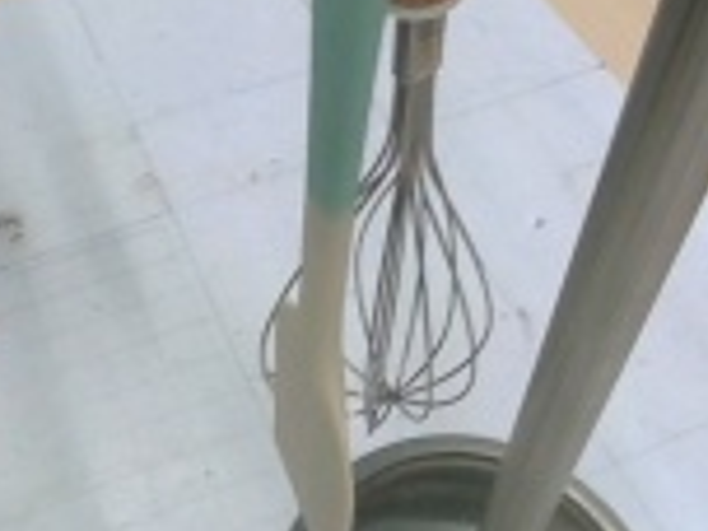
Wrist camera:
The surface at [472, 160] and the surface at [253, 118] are 11.7 cm apart.
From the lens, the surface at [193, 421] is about 43.7 cm away.
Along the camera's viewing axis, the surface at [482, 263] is 49.2 cm out.
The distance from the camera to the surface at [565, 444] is 25.8 cm.
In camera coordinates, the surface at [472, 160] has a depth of 52.9 cm.
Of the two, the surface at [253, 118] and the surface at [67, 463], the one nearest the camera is the surface at [67, 463].
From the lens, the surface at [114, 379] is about 44.7 cm away.
